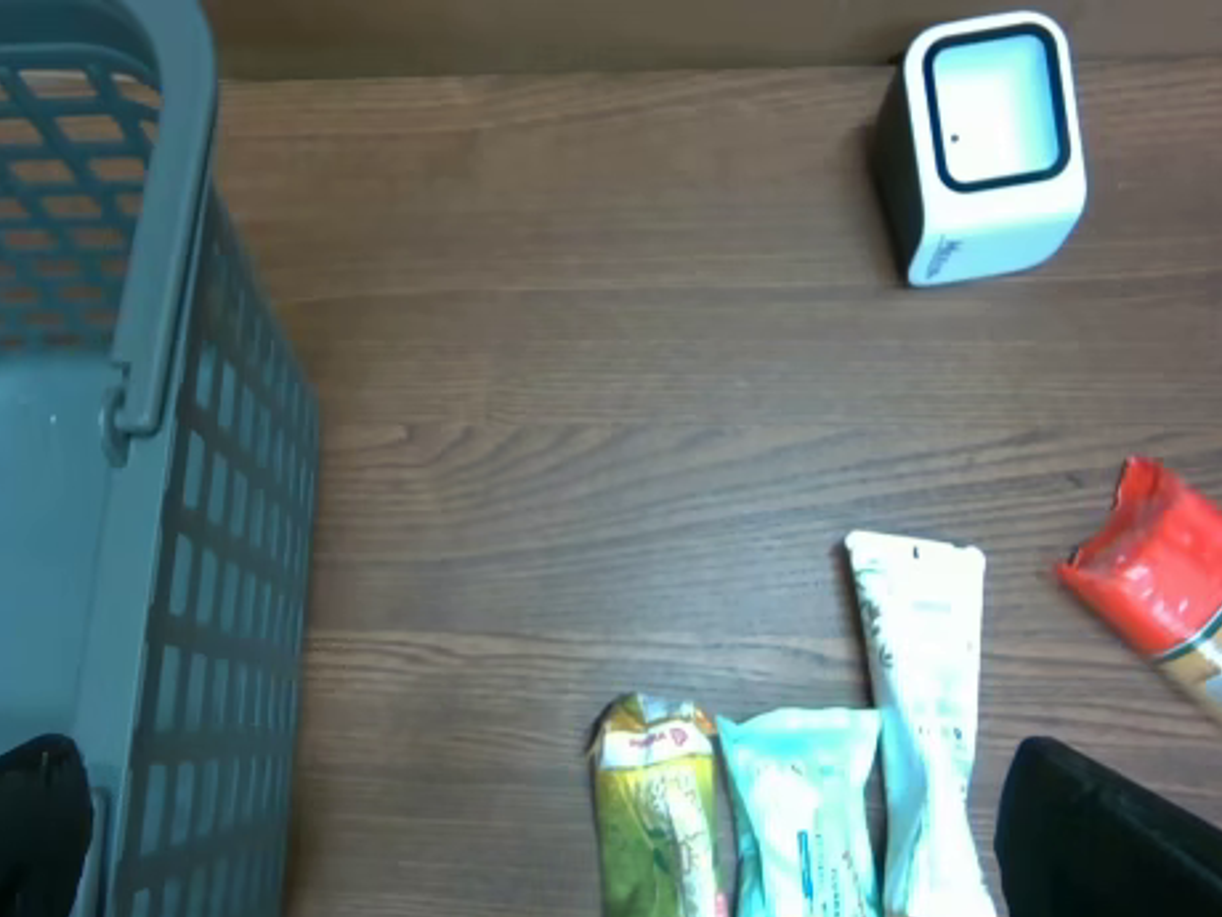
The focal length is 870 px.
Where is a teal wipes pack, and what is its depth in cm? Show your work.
Pixel: (800, 753)
Edges: (737, 835), (867, 832)
Span in pixels = √((867 − 737)² + (835 − 832)²) = 130 px
Physical span ≈ 6.2 cm
Distance = focal length × physical span / span in pixels = 870 × 6.2 / 130 = 41.5 cm
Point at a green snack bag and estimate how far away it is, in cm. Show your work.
Pixel: (652, 748)
Edges: (597, 831), (714, 822)
Span in pixels = √((714 − 597)² + (831 − 822)²) = 117 px
Physical span ≈ 5.9 cm
Distance = focal length × physical span / span in pixels = 870 × 5.9 / 117 = 43.9 cm
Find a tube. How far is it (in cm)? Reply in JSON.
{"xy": [917, 575], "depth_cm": 45.3}
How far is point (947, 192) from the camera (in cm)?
46.7
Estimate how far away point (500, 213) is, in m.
0.557
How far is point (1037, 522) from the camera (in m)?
0.479
